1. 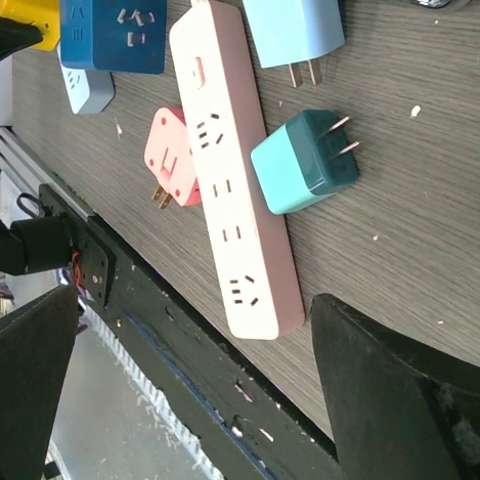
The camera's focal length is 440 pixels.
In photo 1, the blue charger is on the left.
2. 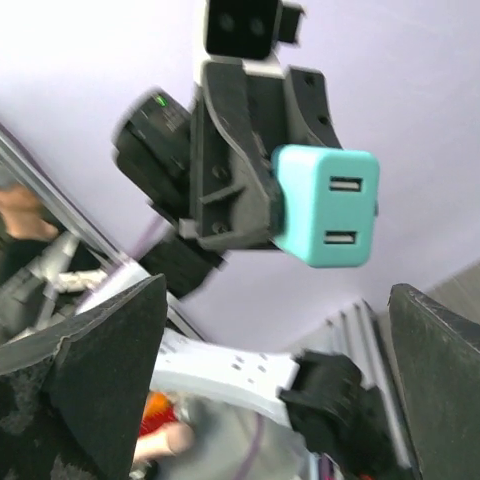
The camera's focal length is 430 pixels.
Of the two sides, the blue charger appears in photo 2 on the right.
